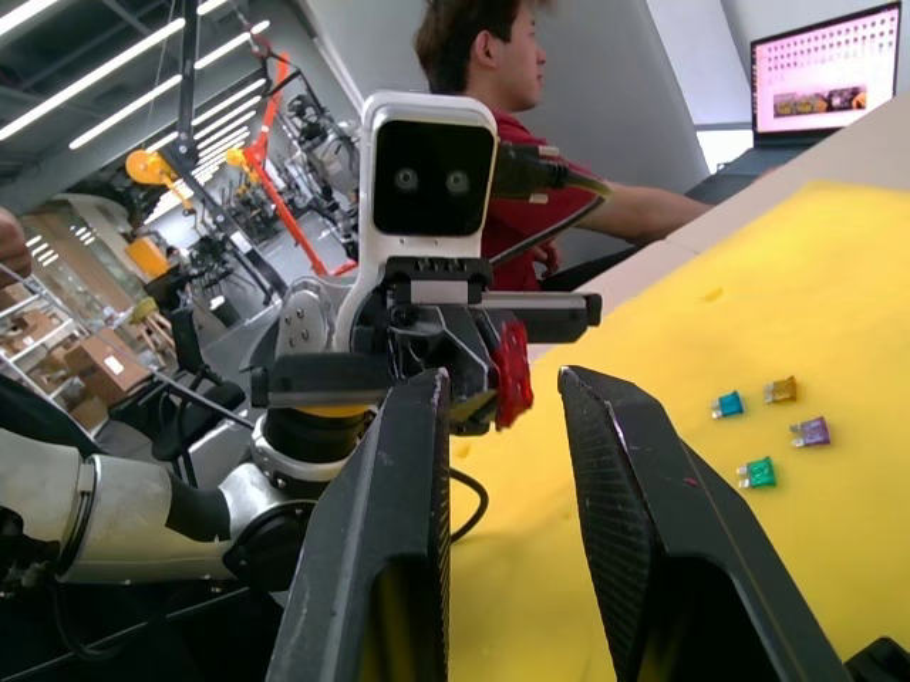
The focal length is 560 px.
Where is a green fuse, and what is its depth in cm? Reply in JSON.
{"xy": [757, 475], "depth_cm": 29.9}
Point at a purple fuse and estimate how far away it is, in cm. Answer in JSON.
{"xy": [814, 432], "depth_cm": 30.1}
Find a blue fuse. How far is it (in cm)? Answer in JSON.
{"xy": [728, 405], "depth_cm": 35.1}
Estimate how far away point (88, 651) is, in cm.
27.4
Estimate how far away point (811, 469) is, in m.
0.289
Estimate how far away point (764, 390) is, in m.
0.349
